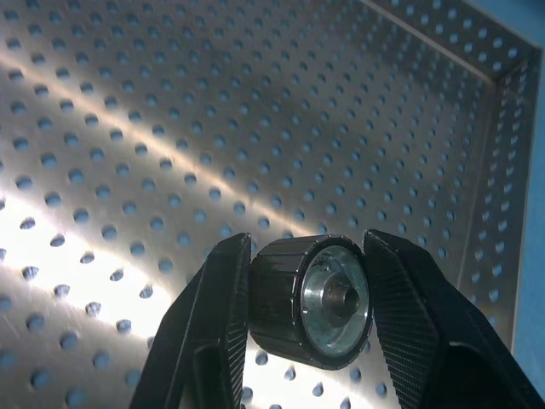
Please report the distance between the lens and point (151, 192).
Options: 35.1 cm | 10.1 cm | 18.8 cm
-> 18.8 cm
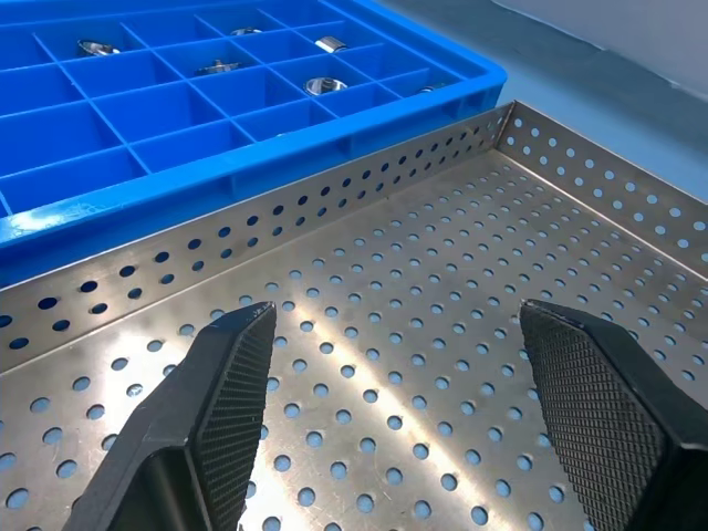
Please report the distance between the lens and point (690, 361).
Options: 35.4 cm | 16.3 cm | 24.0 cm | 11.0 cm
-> 24.0 cm
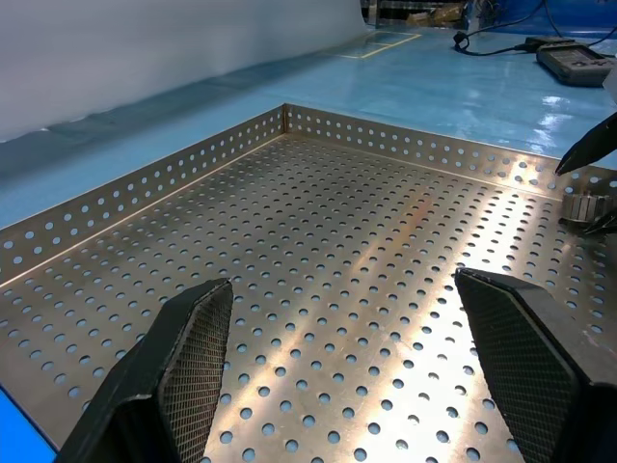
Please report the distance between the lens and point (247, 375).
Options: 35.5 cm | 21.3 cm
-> 21.3 cm
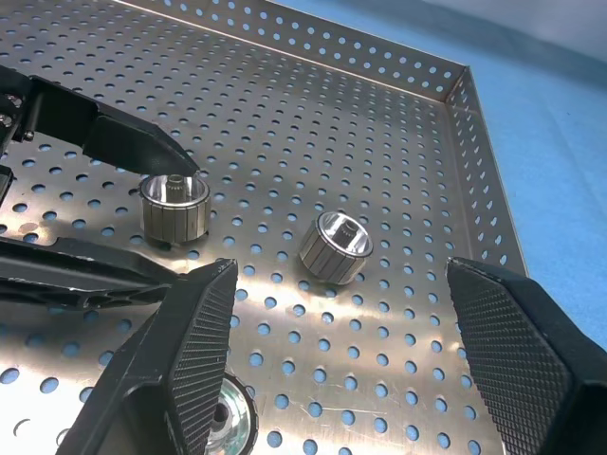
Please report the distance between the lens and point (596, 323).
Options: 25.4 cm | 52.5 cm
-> 25.4 cm
